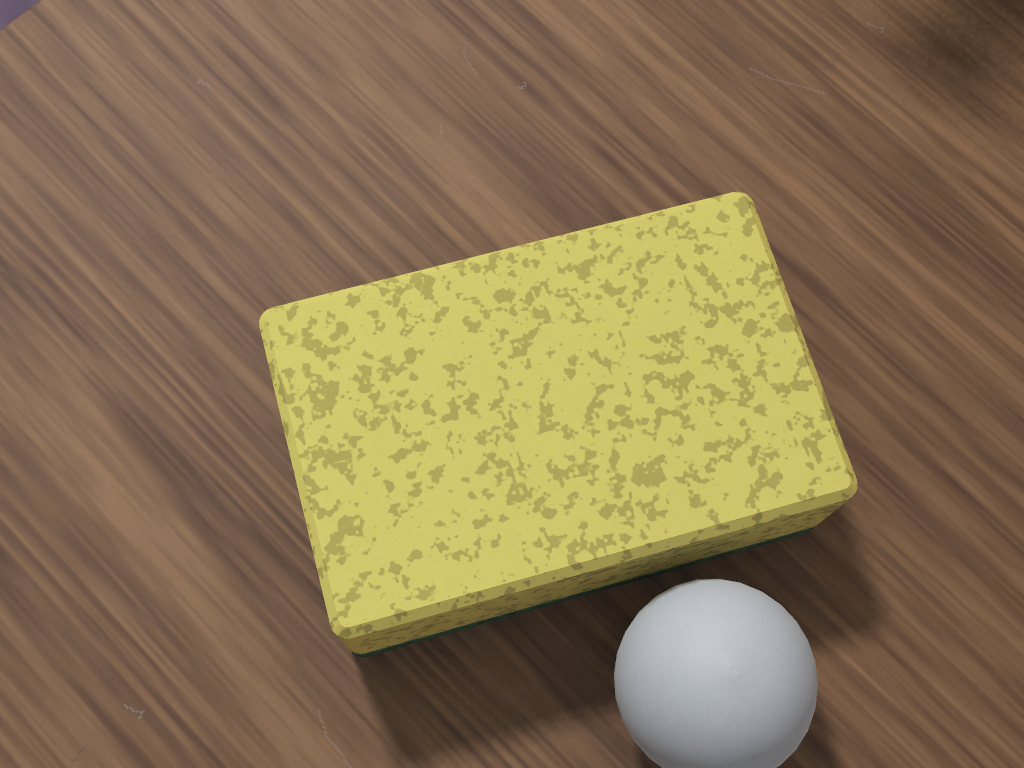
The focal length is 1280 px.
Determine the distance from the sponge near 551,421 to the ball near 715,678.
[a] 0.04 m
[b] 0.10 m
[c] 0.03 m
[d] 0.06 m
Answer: [d] 0.06 m
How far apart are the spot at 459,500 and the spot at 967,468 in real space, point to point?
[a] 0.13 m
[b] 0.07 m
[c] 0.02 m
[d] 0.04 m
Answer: [a] 0.13 m
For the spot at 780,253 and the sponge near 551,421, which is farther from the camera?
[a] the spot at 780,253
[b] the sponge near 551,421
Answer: [a] the spot at 780,253
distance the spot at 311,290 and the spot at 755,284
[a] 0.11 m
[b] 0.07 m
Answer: [a] 0.11 m
